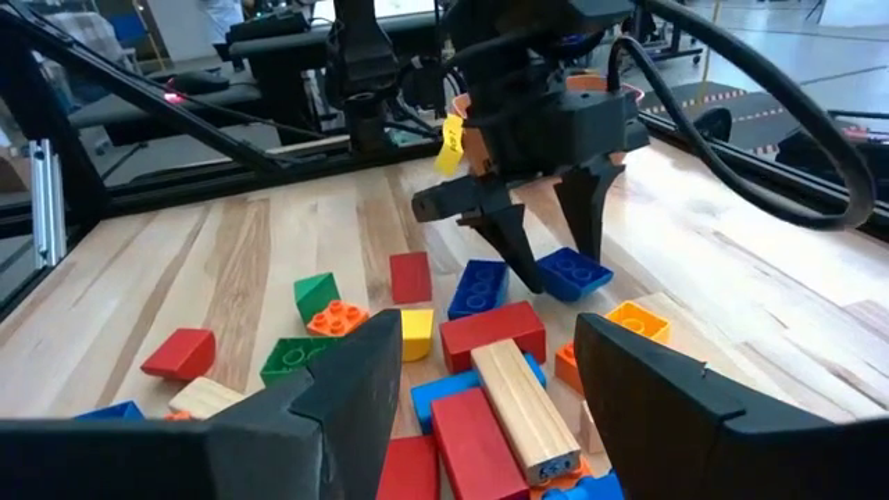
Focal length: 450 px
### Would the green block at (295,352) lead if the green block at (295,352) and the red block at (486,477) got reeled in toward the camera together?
no

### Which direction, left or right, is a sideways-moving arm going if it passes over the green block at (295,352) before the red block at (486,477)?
right

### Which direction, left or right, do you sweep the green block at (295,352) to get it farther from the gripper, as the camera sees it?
left

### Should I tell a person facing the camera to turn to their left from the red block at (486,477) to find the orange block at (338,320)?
no

